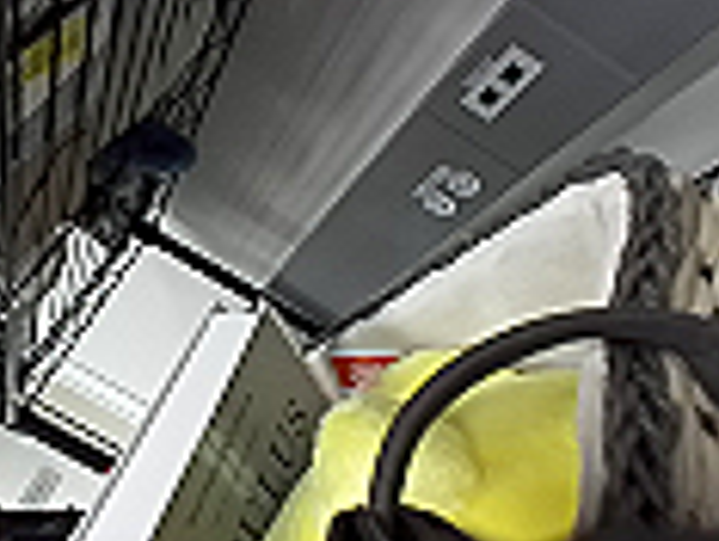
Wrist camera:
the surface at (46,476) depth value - 239 cm
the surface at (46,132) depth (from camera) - 29 cm
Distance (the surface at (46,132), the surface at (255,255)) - 54 cm
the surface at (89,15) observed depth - 26 cm
